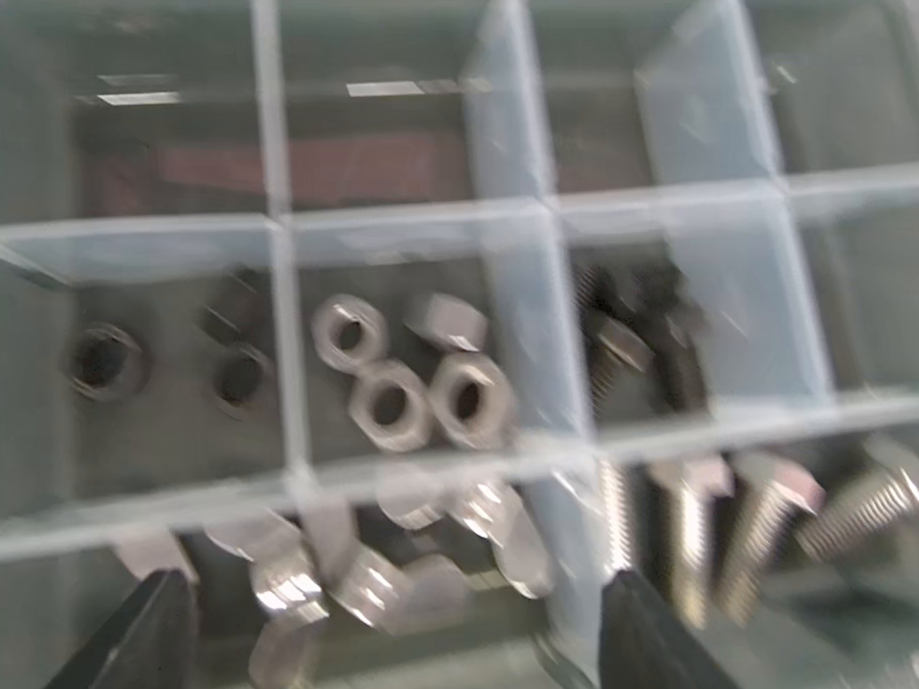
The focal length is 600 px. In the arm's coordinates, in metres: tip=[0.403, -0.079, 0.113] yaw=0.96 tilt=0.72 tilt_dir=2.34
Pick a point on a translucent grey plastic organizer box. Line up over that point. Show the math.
Translucent grey plastic organizer box: at (405, 124)
Spot straight below the gripper: (335, 523)
Offset right in the picture ≈ 0.024 m
Offset up in the picture ≈ 0.128 m
Picture right, in the arm's axes = (cos(yaw), sin(yaw)) = (cos(0.96), sin(0.96)) = (0.574, 0.819)
Picture up, in the arm's axes = (-sin(yaw), cos(yaw)) = (-0.819, 0.574)
Move = offset right × picture right + offset up × picture up = 0.024 × (0.574, 0.819) + 0.128 × (-0.819, 0.574) = (-0.091, 0.093) m
New position = tip + move = (0.403, -0.079) + (-0.091, 0.093) = (0.312, 0.014) m
Length of the move = √((-0.091)² + 0.093²) = 0.130 m
Lined up before the move (within 0.02 m)? 0.130 ≥ 0.02, so no
